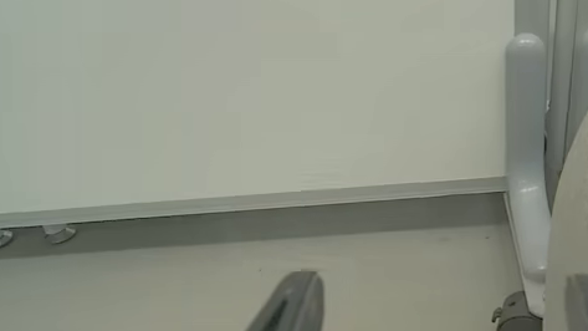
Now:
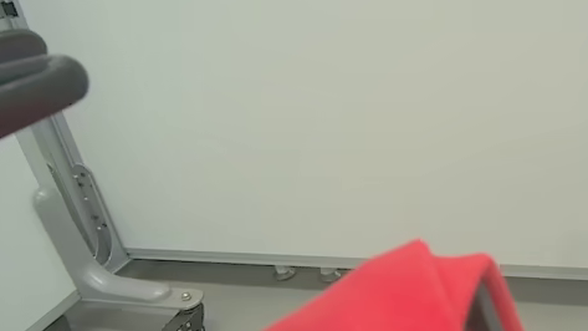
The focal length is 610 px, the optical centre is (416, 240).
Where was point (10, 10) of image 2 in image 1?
out of view
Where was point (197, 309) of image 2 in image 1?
out of view
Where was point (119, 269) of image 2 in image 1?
out of view
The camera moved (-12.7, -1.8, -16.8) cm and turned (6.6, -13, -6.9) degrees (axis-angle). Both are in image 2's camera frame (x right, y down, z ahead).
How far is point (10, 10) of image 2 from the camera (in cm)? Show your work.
In image 1: out of view, so can't triangulate
Estimated depth ≈ 86.0 cm
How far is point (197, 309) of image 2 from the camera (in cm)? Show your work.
In image 1: out of view, so can't triangulate
Estimated depth ≈ 92.1 cm
